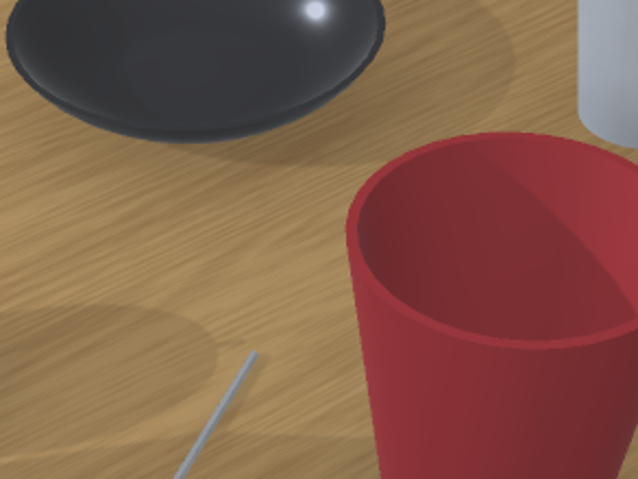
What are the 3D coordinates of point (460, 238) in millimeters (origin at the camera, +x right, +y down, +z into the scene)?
(39, 0, 465)

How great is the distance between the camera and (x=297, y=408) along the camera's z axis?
1.696 feet

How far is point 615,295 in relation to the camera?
0.457 metres

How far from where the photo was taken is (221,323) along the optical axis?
1.799 feet

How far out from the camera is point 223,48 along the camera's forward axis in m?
0.673

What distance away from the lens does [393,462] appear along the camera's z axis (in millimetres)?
445

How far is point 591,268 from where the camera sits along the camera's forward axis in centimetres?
46.1

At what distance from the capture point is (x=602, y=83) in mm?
615

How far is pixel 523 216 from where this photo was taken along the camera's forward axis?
0.463m

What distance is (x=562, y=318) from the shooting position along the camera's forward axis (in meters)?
0.474

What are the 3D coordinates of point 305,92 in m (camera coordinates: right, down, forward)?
(-0.005, -0.057, 0.644)

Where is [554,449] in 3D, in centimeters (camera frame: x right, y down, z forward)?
(5.9, 5.2, 41.4)
